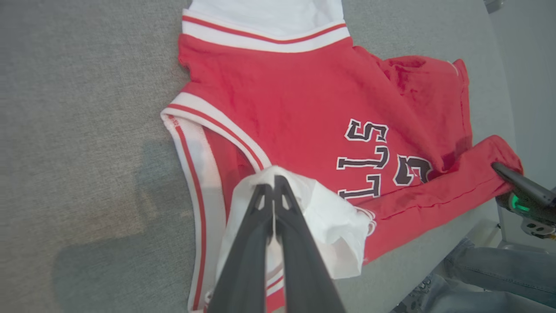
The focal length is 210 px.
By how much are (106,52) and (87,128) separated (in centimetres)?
5.3

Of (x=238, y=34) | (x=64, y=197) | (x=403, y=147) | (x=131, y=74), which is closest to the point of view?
(x=64, y=197)

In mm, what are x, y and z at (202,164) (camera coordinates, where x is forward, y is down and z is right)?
(158, -1, -56)

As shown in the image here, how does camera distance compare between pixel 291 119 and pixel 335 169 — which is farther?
pixel 335 169

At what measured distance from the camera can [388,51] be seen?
0.272 meters

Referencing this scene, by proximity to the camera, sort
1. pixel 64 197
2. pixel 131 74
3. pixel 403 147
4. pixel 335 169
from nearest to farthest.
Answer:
1. pixel 64 197
2. pixel 131 74
3. pixel 335 169
4. pixel 403 147

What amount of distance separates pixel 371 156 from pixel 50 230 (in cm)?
26.6

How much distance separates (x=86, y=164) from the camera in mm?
127

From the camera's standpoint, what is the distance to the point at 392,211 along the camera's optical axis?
22.6 cm

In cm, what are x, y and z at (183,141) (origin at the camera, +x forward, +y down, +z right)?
(15.2, -1.8, -6.8)

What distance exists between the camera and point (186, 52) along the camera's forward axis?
0.153m

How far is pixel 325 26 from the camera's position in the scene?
20.8cm

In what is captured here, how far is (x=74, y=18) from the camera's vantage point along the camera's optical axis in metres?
0.130

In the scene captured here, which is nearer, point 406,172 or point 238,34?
point 238,34

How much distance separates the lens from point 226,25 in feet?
0.540

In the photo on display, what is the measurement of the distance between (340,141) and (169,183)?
0.158 m

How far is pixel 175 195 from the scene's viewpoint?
0.150m

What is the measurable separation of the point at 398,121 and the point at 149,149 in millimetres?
250

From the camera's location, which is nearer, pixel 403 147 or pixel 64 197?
pixel 64 197

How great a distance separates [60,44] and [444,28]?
48.3 cm

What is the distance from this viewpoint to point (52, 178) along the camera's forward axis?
0.119m

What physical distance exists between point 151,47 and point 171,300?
7.14 inches

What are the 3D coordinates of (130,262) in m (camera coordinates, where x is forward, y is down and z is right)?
(0.135, 0.062, -0.096)
